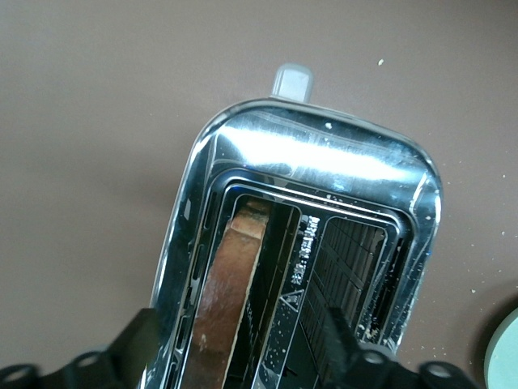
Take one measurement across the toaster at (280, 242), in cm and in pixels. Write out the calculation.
Real span ≈ 15.0 cm
Endpoints: (173, 213), (420, 281)
Apparent span = √((420 - 173)² + (281 - 213)²) = 256 px
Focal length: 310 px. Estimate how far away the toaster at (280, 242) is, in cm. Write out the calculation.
Depth = focal length · real span / apparent span = 310 · 15.0 / 256 = 18.2 cm
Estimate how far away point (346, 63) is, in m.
0.337
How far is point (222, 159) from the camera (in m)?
0.165
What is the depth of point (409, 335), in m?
0.395
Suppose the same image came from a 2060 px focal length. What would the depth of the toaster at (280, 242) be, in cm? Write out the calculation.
Depth = focal length · real span / apparent span = 2060 · 15.0 / 256 = 120.7 cm
